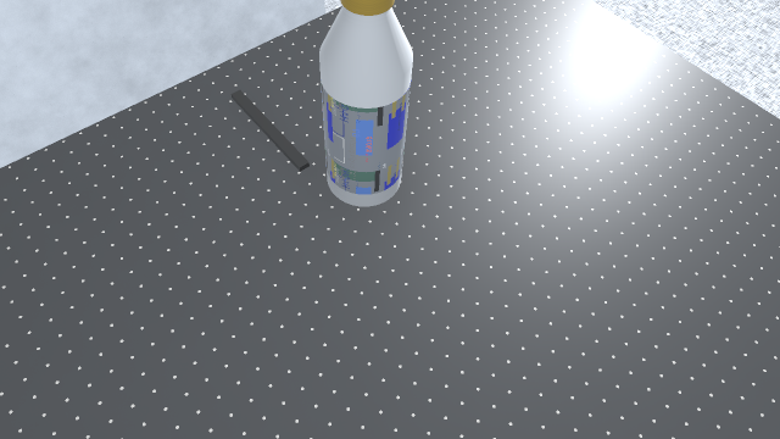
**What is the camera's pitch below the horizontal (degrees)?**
56

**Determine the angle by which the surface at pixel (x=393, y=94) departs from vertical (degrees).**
0

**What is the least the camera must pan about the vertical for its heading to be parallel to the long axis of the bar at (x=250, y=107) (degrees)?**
44

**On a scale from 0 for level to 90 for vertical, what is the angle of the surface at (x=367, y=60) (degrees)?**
66

